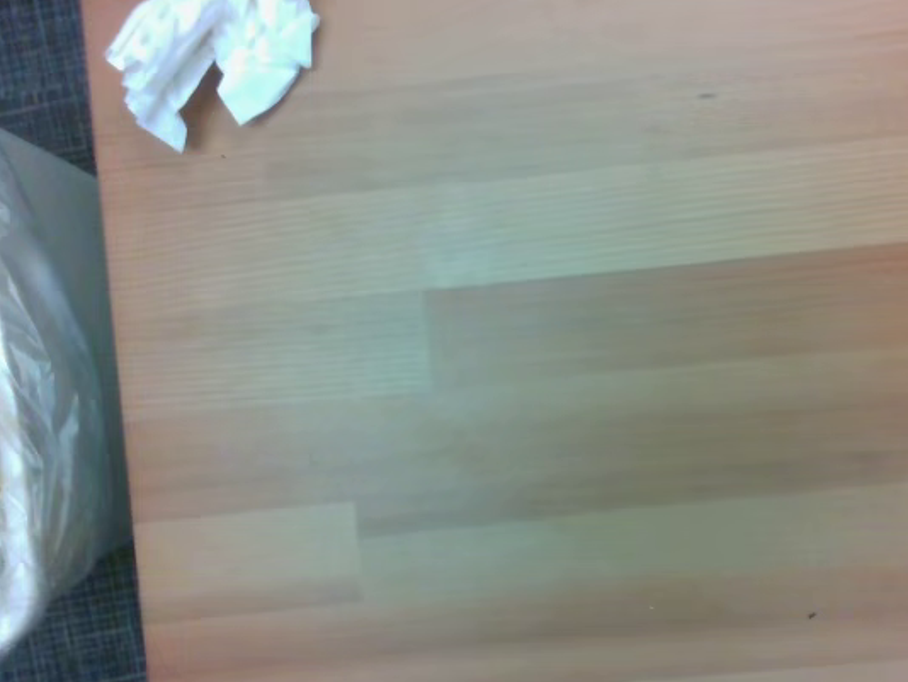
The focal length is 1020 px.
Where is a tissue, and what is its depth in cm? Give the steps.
Pixel: (242, 16)
Edge pixels: (124, 87), (310, 7)
Span in pixels = √((310 − 124)² + (87 − 7)²) = 202 px
Physical span ≈ 9.0 cm
Distance from the camera = focal length × physical span / span in pixels = 1020 × 9.0 / 202 = 45.4 cm
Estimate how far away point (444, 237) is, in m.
0.471
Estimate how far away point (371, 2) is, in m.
0.469
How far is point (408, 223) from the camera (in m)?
0.471
